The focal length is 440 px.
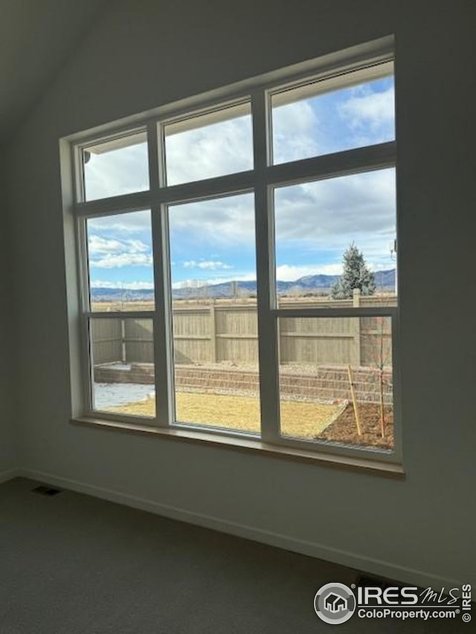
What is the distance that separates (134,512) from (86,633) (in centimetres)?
107

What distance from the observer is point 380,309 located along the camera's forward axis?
2.24 m

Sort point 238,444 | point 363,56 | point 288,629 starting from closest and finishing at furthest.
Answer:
point 288,629 → point 363,56 → point 238,444

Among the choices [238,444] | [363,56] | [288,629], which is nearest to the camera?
[288,629]

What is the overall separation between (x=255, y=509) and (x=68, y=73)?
3.16 m

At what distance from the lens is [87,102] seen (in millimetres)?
3008

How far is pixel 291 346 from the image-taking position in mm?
2518

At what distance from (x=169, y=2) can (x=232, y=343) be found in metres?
2.10

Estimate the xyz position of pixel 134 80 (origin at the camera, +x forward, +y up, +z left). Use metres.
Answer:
(2.79, 1.52, 0.66)

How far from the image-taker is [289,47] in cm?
229

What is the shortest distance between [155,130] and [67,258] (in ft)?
3.73

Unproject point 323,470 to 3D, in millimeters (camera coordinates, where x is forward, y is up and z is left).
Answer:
(2318, -815, -453)

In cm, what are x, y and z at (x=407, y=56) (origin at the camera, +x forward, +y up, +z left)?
(199, 119, -77)

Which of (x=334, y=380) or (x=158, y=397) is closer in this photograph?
(x=334, y=380)

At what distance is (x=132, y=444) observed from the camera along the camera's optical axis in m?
2.99

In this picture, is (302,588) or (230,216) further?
(230,216)

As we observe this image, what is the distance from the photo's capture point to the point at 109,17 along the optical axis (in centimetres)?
285

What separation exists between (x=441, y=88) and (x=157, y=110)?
1.67 meters

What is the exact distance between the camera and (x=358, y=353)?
233 cm

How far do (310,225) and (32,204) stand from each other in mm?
2232

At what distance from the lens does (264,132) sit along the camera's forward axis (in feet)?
8.19

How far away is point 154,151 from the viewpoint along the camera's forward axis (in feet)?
9.47

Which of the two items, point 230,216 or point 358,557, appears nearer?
point 358,557
